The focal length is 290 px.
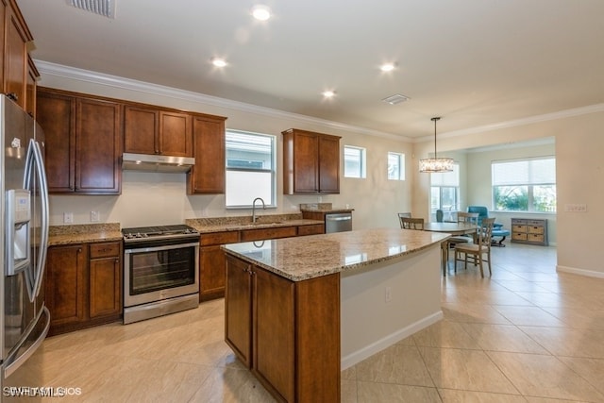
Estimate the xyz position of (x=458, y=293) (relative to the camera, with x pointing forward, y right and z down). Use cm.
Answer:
(387, 209, 124)

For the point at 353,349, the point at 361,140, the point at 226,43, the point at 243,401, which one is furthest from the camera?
the point at 361,140

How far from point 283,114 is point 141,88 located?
7.07 feet

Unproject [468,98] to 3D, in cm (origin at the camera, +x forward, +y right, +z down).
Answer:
(429, 247, -153)

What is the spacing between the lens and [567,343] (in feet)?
8.50

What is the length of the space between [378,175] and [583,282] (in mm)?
3785

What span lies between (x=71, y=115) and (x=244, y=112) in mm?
2215

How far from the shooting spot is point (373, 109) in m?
4.86

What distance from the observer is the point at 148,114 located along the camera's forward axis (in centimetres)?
346

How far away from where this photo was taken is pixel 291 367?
165 cm

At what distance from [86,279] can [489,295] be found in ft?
15.5

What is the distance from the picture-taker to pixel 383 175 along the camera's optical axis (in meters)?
6.64

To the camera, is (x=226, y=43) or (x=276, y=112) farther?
(x=276, y=112)

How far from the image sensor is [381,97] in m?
4.25

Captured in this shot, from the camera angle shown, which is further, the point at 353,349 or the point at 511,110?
the point at 511,110

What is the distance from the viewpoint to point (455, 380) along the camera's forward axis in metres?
2.10

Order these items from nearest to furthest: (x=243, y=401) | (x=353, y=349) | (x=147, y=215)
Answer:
(x=243, y=401)
(x=353, y=349)
(x=147, y=215)

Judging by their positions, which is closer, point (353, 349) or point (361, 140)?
point (353, 349)

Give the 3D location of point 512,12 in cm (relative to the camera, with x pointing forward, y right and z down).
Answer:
(230, 168, -150)

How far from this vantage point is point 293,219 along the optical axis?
5.05m

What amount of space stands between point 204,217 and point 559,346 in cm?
415

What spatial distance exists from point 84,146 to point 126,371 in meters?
2.32

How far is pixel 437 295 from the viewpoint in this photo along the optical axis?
311 cm
